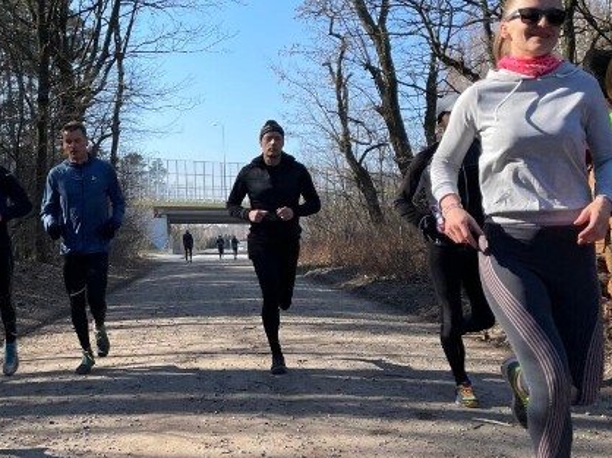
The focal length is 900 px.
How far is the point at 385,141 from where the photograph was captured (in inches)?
1333

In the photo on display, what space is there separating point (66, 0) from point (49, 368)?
19.0 meters

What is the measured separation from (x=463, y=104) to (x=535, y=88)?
274mm

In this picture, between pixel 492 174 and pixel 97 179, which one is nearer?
pixel 492 174

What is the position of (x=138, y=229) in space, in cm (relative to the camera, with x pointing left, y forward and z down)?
(1059, 5599, 0)

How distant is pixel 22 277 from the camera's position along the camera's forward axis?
20494mm

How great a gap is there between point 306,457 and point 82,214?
3.51 metres

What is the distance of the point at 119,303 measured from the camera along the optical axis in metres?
16.6

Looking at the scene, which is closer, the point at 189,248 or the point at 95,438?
the point at 95,438

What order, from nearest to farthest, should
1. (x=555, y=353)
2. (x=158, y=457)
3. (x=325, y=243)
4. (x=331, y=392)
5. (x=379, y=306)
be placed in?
(x=555, y=353) → (x=158, y=457) → (x=331, y=392) → (x=379, y=306) → (x=325, y=243)

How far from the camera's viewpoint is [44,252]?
27.4 meters

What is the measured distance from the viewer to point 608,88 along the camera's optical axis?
8657 mm

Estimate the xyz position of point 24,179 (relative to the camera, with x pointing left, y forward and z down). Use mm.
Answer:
(8351, 25886, -1482)

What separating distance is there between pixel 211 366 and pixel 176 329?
3334mm

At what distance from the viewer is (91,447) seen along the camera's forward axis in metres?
4.90

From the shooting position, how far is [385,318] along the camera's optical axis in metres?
13.1

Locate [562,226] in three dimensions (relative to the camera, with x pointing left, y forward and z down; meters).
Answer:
(-0.97, 3.62, -0.01)

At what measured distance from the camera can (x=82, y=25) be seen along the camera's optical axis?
27202mm

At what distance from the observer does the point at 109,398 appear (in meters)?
6.29

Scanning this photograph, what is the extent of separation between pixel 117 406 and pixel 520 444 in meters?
2.62

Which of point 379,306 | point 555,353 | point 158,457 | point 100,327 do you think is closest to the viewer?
point 555,353

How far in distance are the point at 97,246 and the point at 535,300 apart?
468 cm

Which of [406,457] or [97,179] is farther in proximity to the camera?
[97,179]
